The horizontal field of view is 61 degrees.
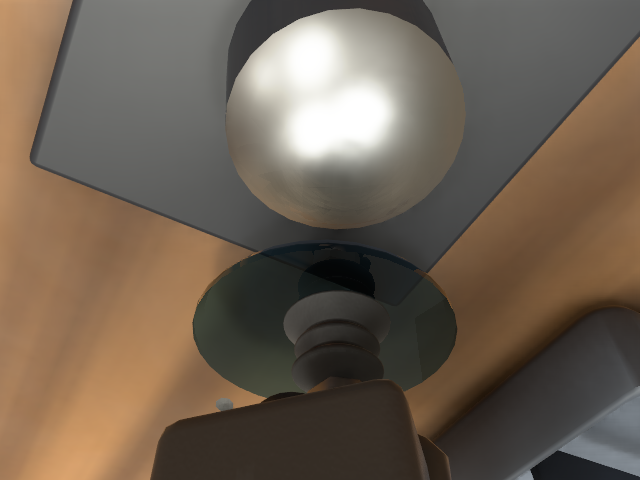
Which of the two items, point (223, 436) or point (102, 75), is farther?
point (102, 75)

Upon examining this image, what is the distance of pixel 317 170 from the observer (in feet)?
0.258

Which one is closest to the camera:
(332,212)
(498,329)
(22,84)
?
(332,212)

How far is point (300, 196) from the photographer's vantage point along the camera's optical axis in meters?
0.081

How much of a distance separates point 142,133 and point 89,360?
0.087 meters

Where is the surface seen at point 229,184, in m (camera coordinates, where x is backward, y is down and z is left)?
(-0.112, -0.011, 0.019)

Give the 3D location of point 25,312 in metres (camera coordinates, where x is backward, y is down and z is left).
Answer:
(-0.148, 0.020, 0.080)

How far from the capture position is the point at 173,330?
0.509ft

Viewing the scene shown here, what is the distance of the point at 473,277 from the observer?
0.148 meters

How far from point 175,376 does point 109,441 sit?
4.4 centimetres

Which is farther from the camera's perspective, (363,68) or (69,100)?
(69,100)

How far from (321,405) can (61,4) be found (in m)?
0.087

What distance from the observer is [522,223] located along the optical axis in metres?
0.137

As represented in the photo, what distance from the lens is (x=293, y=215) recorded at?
8.9cm

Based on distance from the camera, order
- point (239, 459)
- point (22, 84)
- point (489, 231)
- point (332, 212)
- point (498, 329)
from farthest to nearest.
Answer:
point (498, 329)
point (489, 231)
point (22, 84)
point (332, 212)
point (239, 459)

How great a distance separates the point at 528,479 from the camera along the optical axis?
0.695 ft

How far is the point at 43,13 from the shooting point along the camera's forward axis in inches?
3.98

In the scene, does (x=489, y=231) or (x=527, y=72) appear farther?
(x=489, y=231)

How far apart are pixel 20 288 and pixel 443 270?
112 millimetres

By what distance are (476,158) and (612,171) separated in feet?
0.136

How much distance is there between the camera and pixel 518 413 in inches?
6.39

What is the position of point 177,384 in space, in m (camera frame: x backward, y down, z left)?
(-0.170, 0.045, 0.045)
